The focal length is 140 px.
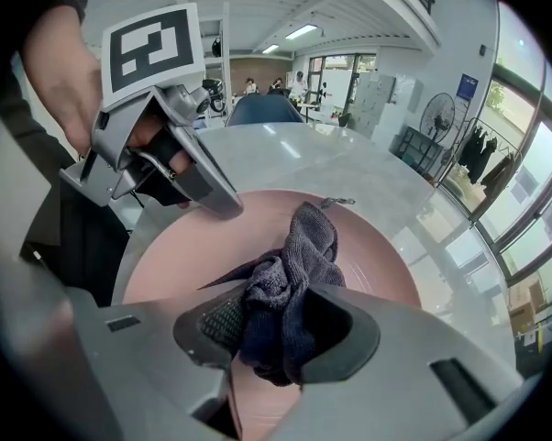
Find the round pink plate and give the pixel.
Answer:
[183, 253]

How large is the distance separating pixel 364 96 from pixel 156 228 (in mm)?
3898

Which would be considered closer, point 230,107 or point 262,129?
point 262,129

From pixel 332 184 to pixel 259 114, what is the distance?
0.68 m

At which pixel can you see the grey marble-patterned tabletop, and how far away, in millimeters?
(352, 165), 293 millimeters

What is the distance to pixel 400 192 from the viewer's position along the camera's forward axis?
24.6 centimetres

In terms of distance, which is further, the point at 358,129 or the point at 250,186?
the point at 358,129

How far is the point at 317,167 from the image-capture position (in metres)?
0.27

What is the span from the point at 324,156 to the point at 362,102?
3.55 meters

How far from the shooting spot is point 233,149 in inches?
12.15

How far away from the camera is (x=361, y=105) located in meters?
2.23

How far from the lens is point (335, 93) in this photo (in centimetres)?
335.0

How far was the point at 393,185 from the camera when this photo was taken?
25.9 centimetres

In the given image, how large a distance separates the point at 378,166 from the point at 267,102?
0.69 meters

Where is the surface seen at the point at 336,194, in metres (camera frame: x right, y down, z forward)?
(0.105, -0.044, 0.224)

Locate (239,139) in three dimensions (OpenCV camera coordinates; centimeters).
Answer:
(-10.3, -22.7, 34.9)

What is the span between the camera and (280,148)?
32.1cm

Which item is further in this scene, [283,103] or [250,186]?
[283,103]

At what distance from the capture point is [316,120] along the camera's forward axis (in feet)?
13.22

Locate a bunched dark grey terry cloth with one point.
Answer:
[297,243]
